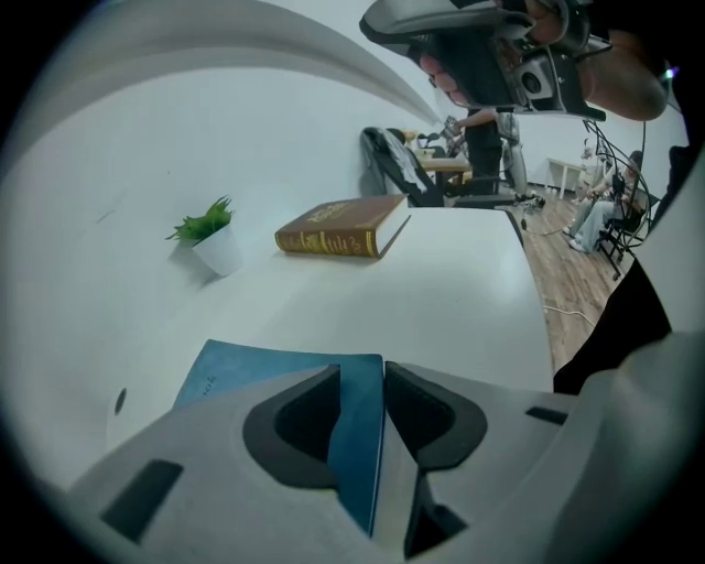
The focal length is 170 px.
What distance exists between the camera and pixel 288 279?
251mm

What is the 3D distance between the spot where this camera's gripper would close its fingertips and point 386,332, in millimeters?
37

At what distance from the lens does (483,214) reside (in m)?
0.263

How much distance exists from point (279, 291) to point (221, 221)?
0.242 m

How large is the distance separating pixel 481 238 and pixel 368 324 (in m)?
0.211

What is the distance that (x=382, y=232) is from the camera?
223 millimetres

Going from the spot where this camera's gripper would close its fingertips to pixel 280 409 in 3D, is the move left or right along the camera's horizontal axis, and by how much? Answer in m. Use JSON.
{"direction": "left", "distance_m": 0.037}

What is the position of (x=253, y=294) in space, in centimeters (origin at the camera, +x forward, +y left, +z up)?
(24.5, 16.7, -2.0)

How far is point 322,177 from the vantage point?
2.029ft

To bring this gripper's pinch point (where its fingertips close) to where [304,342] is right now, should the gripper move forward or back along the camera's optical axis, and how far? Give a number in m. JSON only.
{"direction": "forward", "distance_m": 0.044}

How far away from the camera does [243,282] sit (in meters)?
0.289

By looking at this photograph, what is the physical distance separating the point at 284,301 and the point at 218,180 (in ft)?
1.357

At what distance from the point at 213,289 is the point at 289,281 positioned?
23.9 cm

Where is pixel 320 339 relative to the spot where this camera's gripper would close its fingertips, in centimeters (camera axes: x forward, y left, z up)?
(4.2, 4.3, -0.2)

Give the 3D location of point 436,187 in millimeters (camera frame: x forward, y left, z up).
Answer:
(1001, -557, 657)

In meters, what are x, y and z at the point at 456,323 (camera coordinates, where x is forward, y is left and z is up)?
(0.128, -0.085, -0.035)

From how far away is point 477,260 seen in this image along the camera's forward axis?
0.178 meters

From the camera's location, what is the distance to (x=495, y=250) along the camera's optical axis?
182mm

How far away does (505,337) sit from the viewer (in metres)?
0.104

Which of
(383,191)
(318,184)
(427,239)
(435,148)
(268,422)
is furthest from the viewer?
(435,148)

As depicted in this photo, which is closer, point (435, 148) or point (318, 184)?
point (318, 184)

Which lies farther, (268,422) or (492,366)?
(492,366)

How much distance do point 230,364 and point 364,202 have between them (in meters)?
0.323

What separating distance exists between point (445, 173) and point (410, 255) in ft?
6.362

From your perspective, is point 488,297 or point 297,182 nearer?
point 488,297

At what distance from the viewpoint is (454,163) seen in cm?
105.4

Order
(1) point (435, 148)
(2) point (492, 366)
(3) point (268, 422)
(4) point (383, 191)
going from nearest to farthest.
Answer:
(3) point (268, 422) → (2) point (492, 366) → (4) point (383, 191) → (1) point (435, 148)
